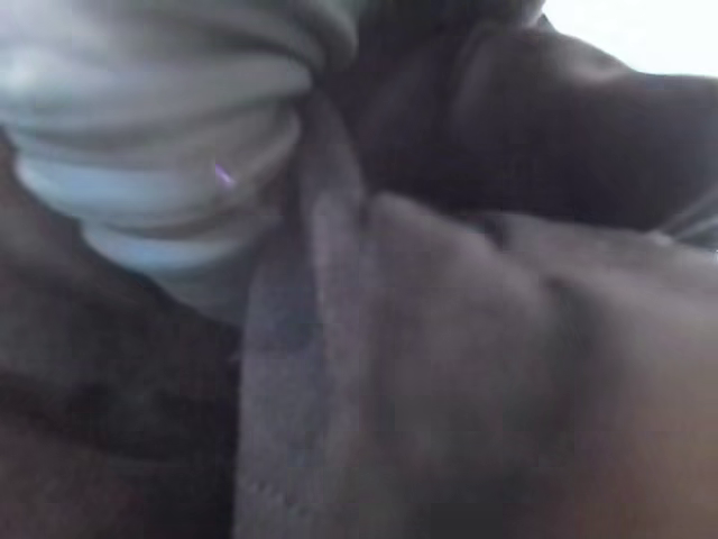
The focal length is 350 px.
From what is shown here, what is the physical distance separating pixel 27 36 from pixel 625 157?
11.4 cm

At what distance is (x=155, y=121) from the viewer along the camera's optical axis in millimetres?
46

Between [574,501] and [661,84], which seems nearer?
[574,501]

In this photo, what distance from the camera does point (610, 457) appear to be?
0.030 m

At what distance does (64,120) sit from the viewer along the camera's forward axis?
4.4 centimetres

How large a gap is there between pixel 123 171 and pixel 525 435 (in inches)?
3.08

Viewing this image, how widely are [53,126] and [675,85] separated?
0.085m

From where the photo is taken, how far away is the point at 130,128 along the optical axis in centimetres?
4.6

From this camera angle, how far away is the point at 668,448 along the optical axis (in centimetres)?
2.9

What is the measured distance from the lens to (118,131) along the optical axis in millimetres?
45

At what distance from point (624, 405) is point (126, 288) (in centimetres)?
9.9

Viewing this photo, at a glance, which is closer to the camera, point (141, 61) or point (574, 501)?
point (574, 501)

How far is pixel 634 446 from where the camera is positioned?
0.030 metres

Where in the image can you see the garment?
(471, 338)

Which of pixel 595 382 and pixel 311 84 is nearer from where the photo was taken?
pixel 595 382

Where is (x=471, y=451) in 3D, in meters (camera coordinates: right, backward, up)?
(0.024, -0.065, -0.031)

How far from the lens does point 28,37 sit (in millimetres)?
70

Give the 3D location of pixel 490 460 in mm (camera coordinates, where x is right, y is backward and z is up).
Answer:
(27, -64, -32)
